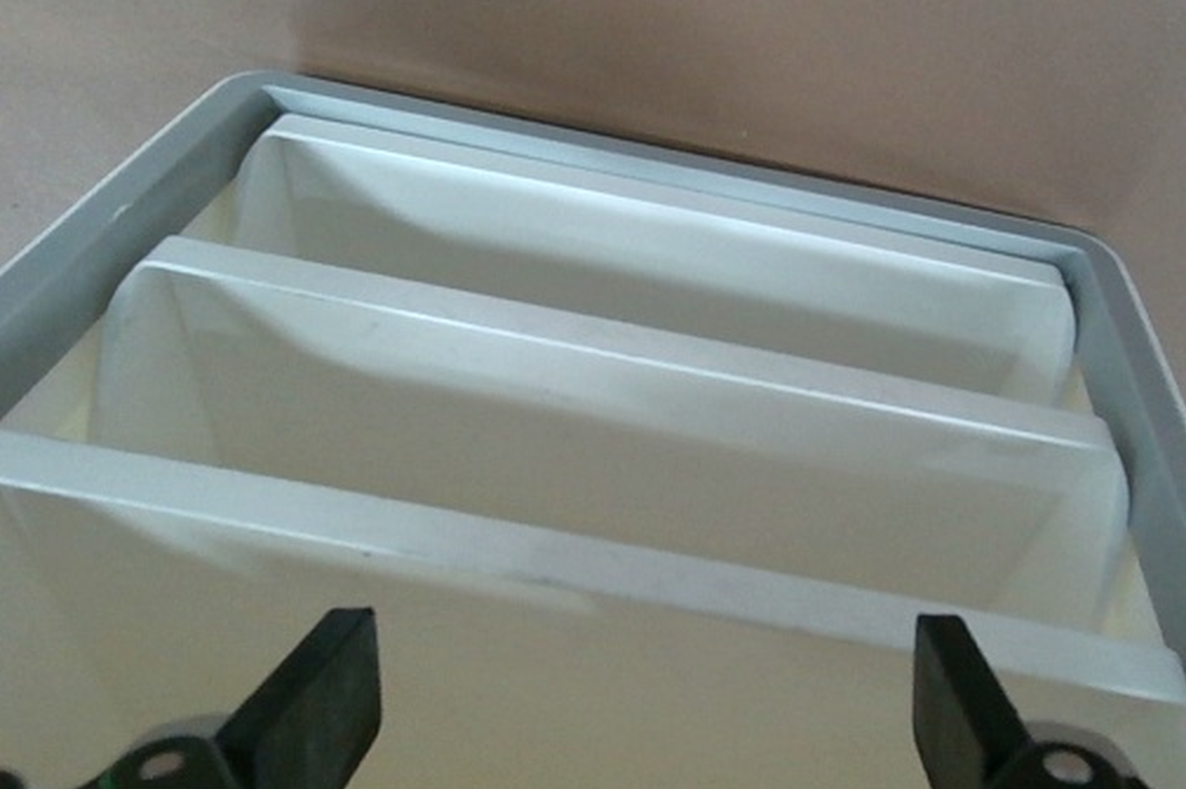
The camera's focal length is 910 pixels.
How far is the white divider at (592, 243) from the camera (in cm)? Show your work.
Real span ≈ 25.1 cm
Opposite edges: (241, 174), (1071, 338)
Span in pixels = √((1071 − 241)² + (338 − 174)²) = 846 px
Depth = focal length × real span / span in pixels = 910 × 25.1 / 846 = 27.0 cm
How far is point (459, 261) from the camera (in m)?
0.297
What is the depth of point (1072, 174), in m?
0.282
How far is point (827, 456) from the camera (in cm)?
24.2
